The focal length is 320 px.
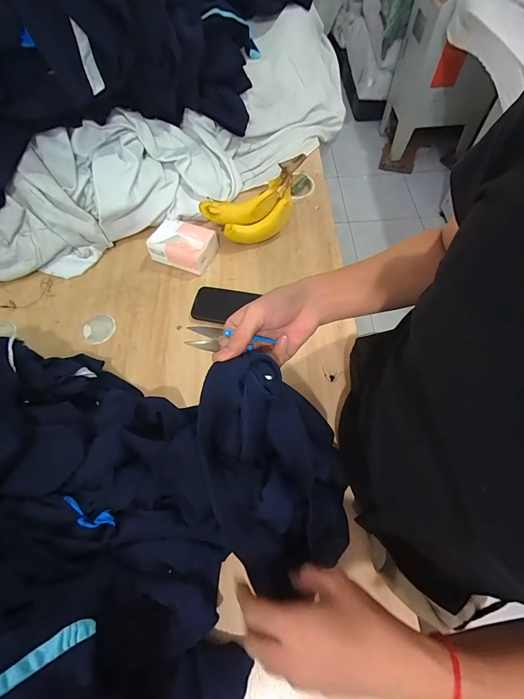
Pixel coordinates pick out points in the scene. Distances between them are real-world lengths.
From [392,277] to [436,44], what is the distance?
75.42 inches

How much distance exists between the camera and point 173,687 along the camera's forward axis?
1.156 feet

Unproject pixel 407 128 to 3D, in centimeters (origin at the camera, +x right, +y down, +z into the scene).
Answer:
(84.5, -128.9, 188.8)

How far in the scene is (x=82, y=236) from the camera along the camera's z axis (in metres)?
0.69

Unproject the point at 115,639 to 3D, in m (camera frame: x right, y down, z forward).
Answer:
(-0.162, 0.321, 0.358)

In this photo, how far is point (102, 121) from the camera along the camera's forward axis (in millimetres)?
656

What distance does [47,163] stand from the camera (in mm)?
664

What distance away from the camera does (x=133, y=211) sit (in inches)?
27.72

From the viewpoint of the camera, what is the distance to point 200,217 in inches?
29.15

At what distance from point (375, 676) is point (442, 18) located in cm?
229.8

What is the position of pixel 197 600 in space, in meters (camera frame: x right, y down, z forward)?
(-0.081, 0.314, 0.405)

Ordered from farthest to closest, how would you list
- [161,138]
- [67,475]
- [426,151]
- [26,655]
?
[426,151] → [161,138] → [67,475] → [26,655]

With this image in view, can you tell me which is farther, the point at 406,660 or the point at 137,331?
the point at 137,331

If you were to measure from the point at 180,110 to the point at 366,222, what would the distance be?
1.45 m

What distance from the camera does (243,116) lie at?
2.796ft

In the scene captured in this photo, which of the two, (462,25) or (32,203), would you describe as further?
(462,25)

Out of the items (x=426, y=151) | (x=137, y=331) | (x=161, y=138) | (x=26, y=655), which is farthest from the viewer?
(x=426, y=151)

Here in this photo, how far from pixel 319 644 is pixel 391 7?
2.62 metres

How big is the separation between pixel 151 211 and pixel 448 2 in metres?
1.81

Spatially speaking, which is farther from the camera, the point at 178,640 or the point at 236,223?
the point at 236,223

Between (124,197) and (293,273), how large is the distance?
39.6 centimetres

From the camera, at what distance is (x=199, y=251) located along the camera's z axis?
66.2 cm

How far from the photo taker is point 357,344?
1.717 ft
